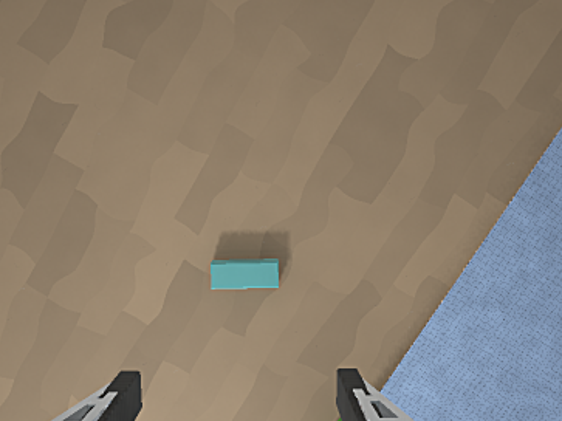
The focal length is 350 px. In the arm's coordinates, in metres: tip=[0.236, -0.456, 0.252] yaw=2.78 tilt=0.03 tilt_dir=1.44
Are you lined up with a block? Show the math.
Block: at (245, 273)
Going straight down, the gripper lands at: (253, 258)
Gap right in the image ≈ -0.008 m
Gap up in the image ≈ -0.010 m
Image right, in the arm's axes = (cos(yaw), sin(yaw)) = (cos(2.78), sin(2.78)) = (-0.935, 0.354)
Image up, in the arm's axes = (-sin(yaw), cos(yaw)) = (-0.354, -0.935)
Move = gap right * image right + gap up * image up = -0.008 * (-0.935, 0.354) + (-0.010) * (-0.354, -0.935) = (0.011, 0.007) m
Goal = tip + move = (0.236, -0.456) + (0.011, 0.007) = (0.247, -0.449) m
Length of the move = sqrt(0.011^2 + 0.007^2) = 0.013 m
Lined up (within 0.02 m)? 0.013 < 0.02, so yes
